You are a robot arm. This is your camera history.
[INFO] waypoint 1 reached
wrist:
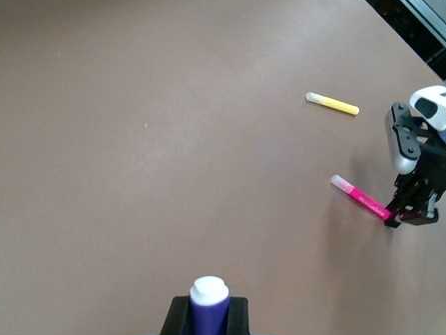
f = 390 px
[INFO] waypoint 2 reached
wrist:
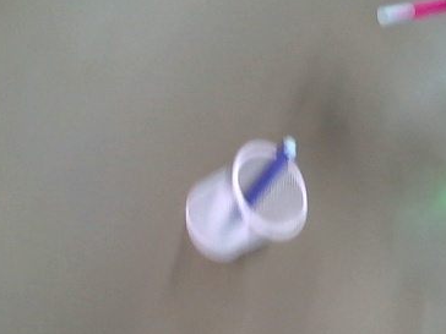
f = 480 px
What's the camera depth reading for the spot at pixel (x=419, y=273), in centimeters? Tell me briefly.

70.2 cm from the camera.

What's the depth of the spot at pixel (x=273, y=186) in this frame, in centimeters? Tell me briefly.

Maybe 48.3 cm.

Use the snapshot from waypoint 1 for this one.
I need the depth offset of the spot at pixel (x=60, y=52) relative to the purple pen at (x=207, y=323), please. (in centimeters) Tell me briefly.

Looks like 32.3 cm.

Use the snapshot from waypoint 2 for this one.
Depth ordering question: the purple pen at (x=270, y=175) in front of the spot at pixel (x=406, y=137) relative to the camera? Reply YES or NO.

YES

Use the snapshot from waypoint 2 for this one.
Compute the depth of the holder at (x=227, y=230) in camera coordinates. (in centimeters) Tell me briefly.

Somewhere near 47.3 cm.

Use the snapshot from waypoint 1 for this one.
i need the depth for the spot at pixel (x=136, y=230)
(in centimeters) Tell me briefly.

Around 40.1 cm.

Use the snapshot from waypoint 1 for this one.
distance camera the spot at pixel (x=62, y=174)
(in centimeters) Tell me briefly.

Maybe 39.2 cm.

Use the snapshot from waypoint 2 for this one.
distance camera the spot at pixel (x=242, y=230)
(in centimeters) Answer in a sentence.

I'd estimate 46.1 cm.

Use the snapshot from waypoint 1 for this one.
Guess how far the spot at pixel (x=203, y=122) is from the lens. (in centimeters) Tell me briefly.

Depth: 53.4 cm.

